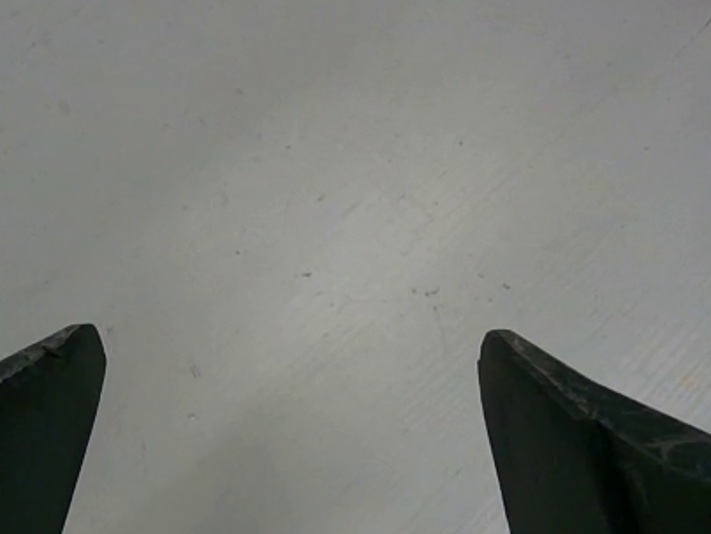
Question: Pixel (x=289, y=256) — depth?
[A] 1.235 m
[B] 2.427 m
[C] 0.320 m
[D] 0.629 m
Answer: C

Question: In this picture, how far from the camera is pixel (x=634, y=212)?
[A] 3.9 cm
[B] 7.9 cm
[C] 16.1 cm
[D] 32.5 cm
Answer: D

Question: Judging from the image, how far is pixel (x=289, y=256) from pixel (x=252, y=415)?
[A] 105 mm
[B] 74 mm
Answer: B

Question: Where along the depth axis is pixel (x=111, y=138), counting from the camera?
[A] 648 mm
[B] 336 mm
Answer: B

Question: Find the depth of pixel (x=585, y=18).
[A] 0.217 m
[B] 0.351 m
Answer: B

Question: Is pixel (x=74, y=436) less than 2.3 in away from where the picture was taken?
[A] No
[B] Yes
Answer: A

